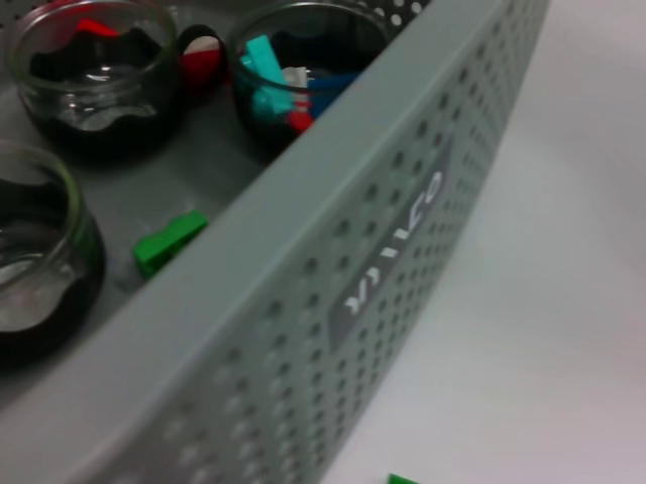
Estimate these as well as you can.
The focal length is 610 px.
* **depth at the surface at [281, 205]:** 0.077 m
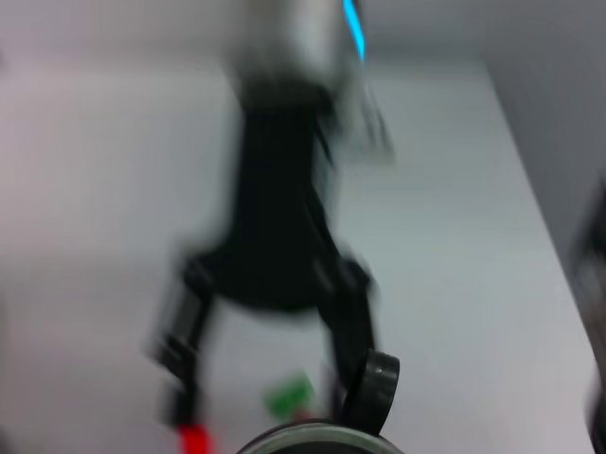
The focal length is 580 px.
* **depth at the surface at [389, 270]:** 0.495 m
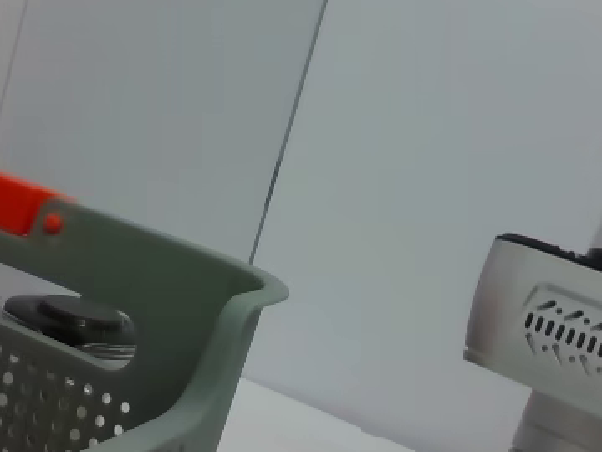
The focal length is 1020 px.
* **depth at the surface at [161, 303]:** 0.422 m
